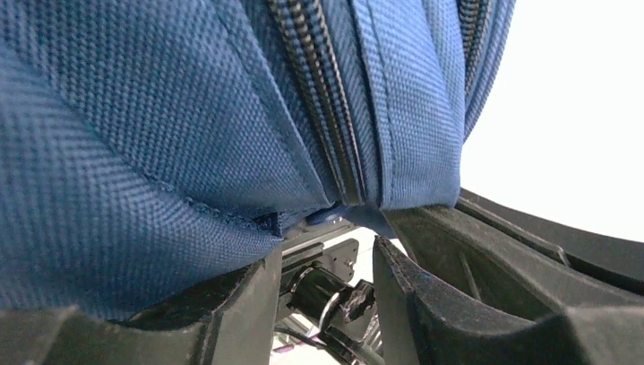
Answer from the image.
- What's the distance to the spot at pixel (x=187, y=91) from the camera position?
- 7.6 cm
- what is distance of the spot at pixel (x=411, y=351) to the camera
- 7.4 cm
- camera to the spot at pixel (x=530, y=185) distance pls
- 52.6 cm
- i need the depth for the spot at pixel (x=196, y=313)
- 7.5 cm
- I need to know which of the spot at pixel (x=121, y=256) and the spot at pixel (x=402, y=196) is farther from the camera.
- the spot at pixel (x=402, y=196)
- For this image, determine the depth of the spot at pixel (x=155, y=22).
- 6.7 cm
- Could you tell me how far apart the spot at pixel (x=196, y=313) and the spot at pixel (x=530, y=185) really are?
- 54.9 cm
